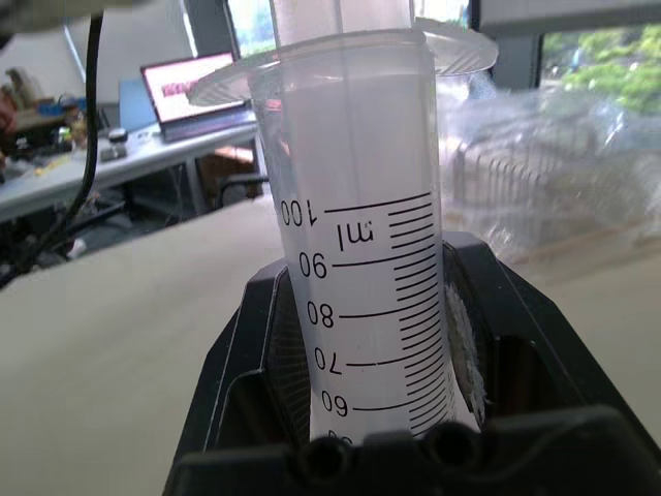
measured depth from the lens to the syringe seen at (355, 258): 7.3 centimetres
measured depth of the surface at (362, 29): 6.9 centimetres
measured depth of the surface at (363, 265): 7.3 centimetres
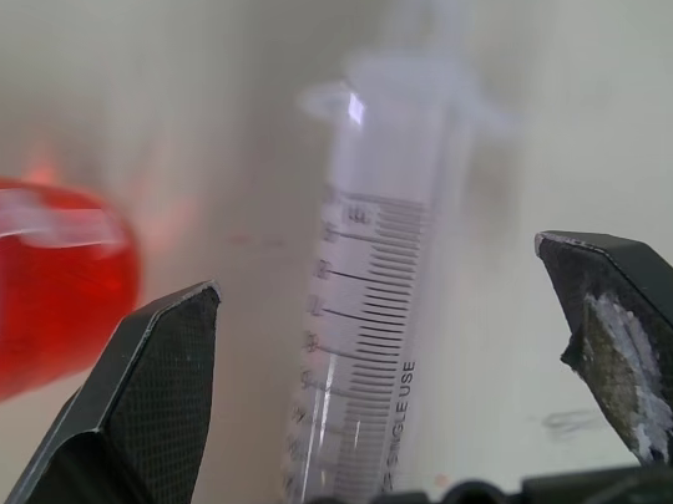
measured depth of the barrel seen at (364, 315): 9.7 centimetres
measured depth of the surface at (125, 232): 14.9 centimetres
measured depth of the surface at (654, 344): 6.5 centimetres
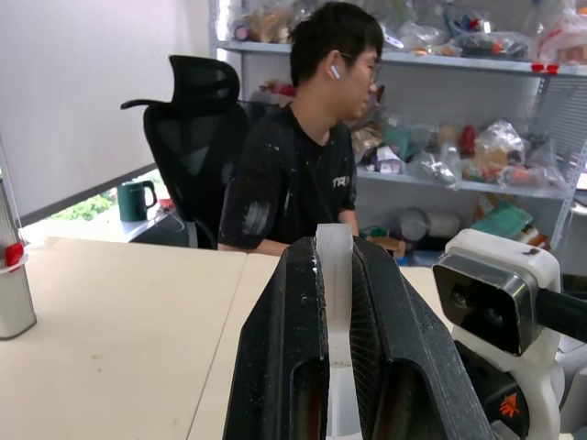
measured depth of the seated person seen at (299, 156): 87.6 centimetres
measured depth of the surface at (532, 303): 14.3 centimetres
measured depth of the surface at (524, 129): 152.8 centimetres
